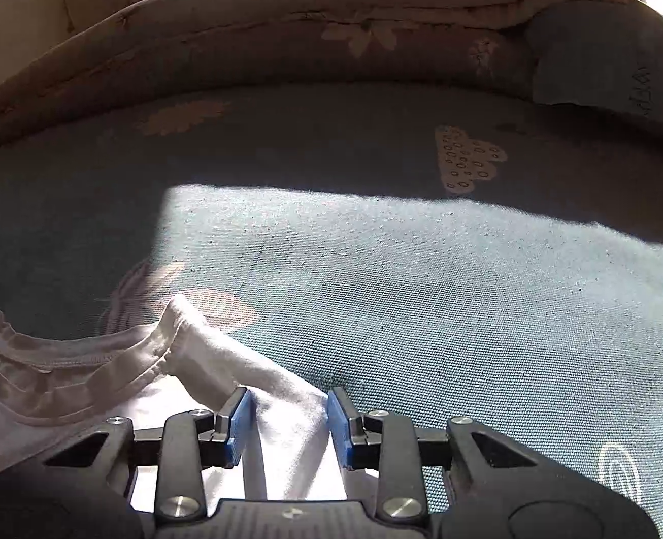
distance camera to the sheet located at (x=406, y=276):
207 mm
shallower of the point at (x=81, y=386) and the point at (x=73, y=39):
the point at (x=81, y=386)
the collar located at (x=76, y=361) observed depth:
171 mm
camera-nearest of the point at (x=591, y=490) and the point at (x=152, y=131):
the point at (x=591, y=490)
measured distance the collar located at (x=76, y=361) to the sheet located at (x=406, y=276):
191 mm
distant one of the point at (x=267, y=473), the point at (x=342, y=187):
the point at (x=342, y=187)
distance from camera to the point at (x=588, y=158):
324 mm
